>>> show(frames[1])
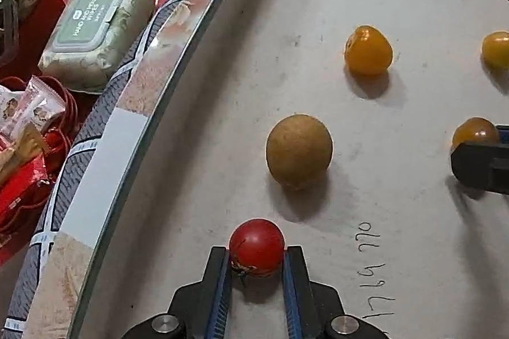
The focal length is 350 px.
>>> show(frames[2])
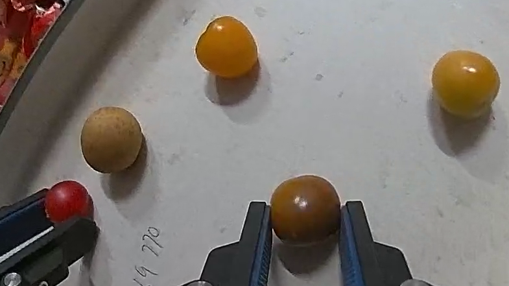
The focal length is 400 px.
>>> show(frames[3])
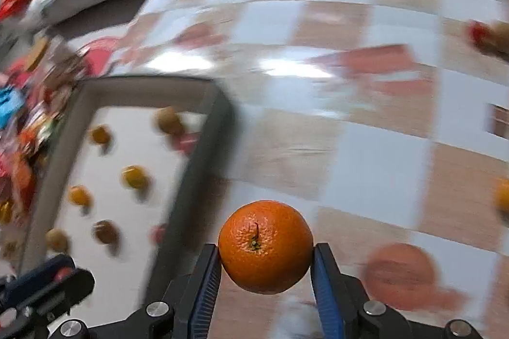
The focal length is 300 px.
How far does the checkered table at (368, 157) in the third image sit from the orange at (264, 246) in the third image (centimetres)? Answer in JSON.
{"result_cm": 12.0}
